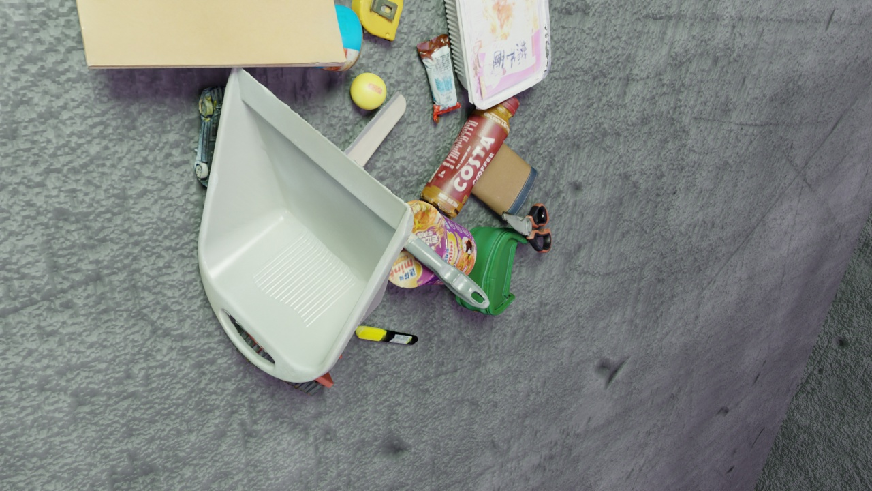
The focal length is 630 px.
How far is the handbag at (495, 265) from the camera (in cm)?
93.4
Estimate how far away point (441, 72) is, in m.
0.753
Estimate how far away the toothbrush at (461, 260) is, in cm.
93.9
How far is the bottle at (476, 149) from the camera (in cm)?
82.6
